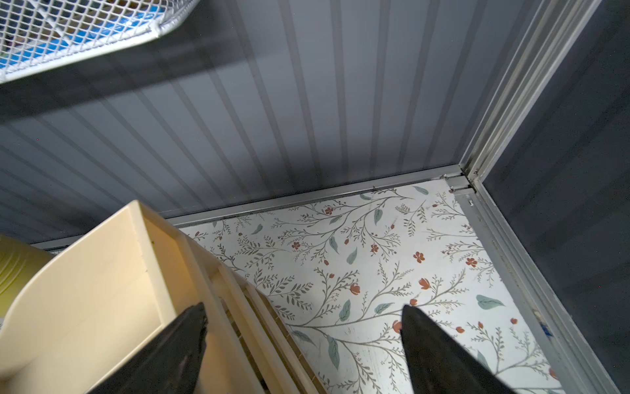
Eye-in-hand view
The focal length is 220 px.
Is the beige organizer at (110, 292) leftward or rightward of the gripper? Left.
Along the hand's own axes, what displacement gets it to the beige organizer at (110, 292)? 15.5 cm left, 5.4 cm down, 5.9 cm forward.
